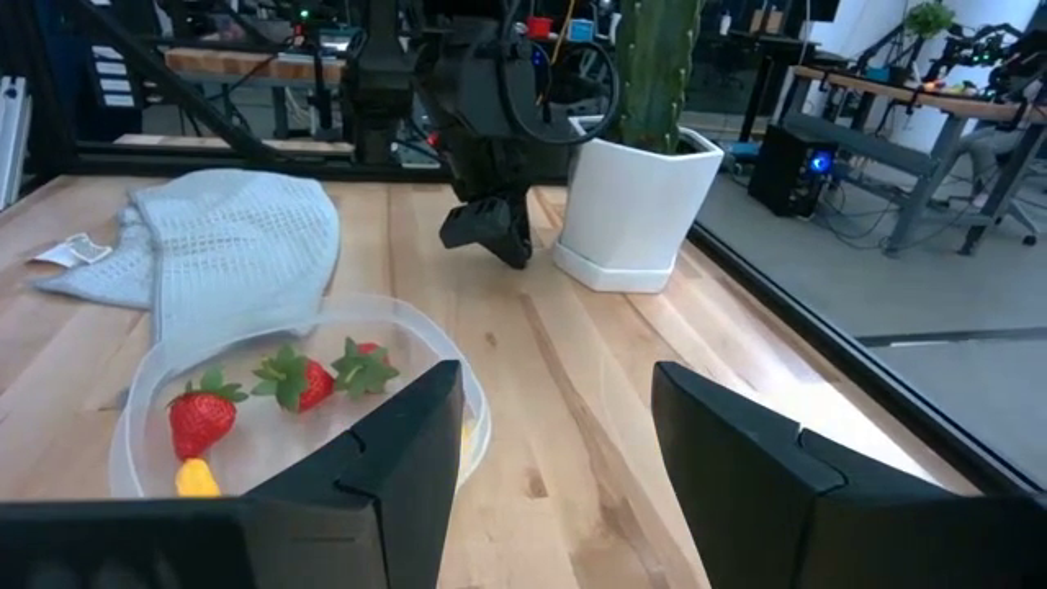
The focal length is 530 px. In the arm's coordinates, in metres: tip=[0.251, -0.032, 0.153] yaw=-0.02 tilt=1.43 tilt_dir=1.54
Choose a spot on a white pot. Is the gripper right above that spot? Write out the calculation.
White pot: pixel (638, 190)
Going straight down, the gripper lands: below the picture
Offset right in the picture ~ 0.090 m
Offset up in the picture ~ 0.332 m
Picture right, in the arm's axes = (cos(yaw), sin(yaw)) = (cos(-0.02), sin(-0.02)) = (1.000, -0.020)
Picture up, in the arm's axes = (-sin(yaw), cos(yaw)) = (0.020, 1.000)
Move = offset right * picture right + offset up * picture up = 0.090 * (1.000, -0.020) + 0.332 * (0.020, 1.000) = (0.097, 0.330) m
New position = tip + move = (0.251, -0.032) + (0.097, 0.330) = (0.348, 0.298) m
Length of the move = sqrt(0.097**2 + 0.330**2) = 0.344 m
Lined up (within 0.02 m)? 0.344 >= 0.02, so no
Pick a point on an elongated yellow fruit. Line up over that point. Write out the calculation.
Elongated yellow fruit: pixel (193, 480)
Going straight down, the gripper lands: below the picture
Offset right in the picture ~ -0.149 m
Offset up in the picture ~ 0.085 m
Picture right, in the arm's axes = (cos(yaw), sin(yaw)) = (cos(-0.02), sin(-0.02)) = (1.000, -0.020)
Picture up, in the arm's axes = (-sin(yaw), cos(yaw)) = (0.020, 1.000)
Move = offset right * picture right + offset up * picture up = -0.149 * (1.000, -0.020) + 0.085 * (0.020, 1.000) = (-0.147, 0.088) m
New position = tip + move = (0.251, -0.032) + (-0.147, 0.088) = (0.104, 0.056) m
Length of the move = sqrt((-0.147)**2 + 0.088**2) = 0.171 m
Lined up to begin with (within 0.02 m)? 0.171 >= 0.02, so no
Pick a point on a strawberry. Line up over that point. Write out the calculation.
Strawberry: pixel (202, 416)
Going straight down, the gripper lands: below the picture
Offset right in the picture ~ -0.164 m
Offset up in the picture ~ 0.123 m
Picture right, in the arm's axes = (cos(yaw), sin(yaw)) = (cos(-0.02), sin(-0.02)) = (1.000, -0.020)
Picture up, in the arm's axes = (-sin(yaw), cos(yaw)) = (0.020, 1.000)
Move = offset right * picture right + offset up * picture up = -0.164 * (1.000, -0.020) + 0.123 * (0.020, 1.000) = (-0.162, 0.126) m
New position = tip + move = (0.251, -0.032) + (-0.162, 0.126) = (0.089, 0.094) m
Length of the move = sqrt((-0.162)**2 + 0.126**2) = 0.205 m
Lined up to begin with (within 0.02 m)? 0.205 >= 0.02, so no
